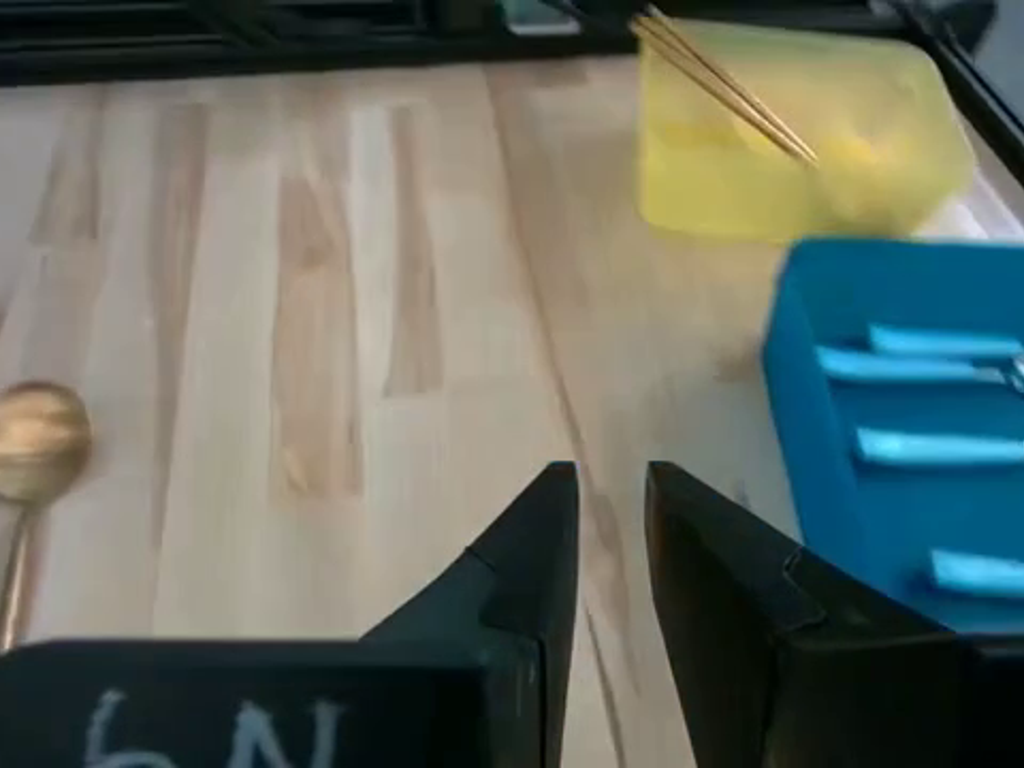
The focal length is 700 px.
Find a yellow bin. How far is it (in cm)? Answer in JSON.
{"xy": [854, 88], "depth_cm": 46.1}
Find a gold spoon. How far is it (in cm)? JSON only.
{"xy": [35, 436], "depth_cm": 29.5}
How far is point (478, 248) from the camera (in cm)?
40.5
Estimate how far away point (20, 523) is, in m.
0.297
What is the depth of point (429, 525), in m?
0.310
